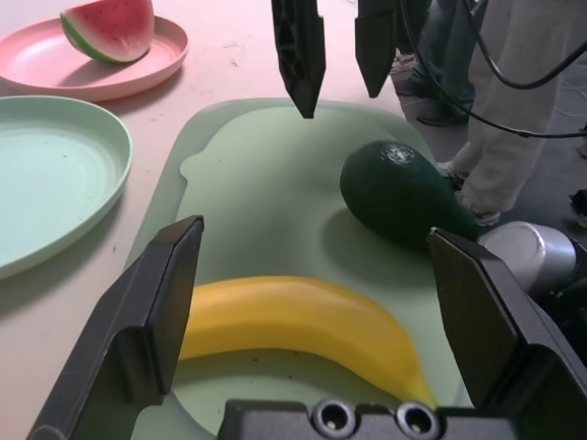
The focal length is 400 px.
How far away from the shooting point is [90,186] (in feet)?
0.97

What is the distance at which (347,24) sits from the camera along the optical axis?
1.931ft

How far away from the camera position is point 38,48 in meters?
0.46

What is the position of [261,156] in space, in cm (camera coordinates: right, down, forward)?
(-2.7, -5.4, 34.1)

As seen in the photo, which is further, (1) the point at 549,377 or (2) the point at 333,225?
(2) the point at 333,225

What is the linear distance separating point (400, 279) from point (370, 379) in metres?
0.08

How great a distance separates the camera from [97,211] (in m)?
0.25

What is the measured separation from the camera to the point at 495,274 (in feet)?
0.31

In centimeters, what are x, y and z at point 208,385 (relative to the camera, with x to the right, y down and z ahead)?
(-4.3, 8.3, 20.0)

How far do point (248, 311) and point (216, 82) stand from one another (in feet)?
1.04

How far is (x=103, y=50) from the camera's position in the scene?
1.364 ft

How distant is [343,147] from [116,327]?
30.2 centimetres

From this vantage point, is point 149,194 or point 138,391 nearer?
point 138,391

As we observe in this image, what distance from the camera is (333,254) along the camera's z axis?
267 millimetres

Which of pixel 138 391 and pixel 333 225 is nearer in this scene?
pixel 138 391

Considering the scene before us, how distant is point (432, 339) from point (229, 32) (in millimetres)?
490

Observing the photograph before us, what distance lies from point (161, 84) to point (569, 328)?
497 millimetres

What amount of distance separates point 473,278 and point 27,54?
1.762ft

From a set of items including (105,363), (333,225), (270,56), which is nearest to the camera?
(105,363)

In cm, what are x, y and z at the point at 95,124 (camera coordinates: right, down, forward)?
(-16.8, -8.1, 33.4)

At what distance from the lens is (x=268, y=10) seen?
0.62 m

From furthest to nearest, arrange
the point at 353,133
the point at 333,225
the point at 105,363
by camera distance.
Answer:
the point at 353,133 > the point at 333,225 > the point at 105,363

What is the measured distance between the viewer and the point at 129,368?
0.263 feet
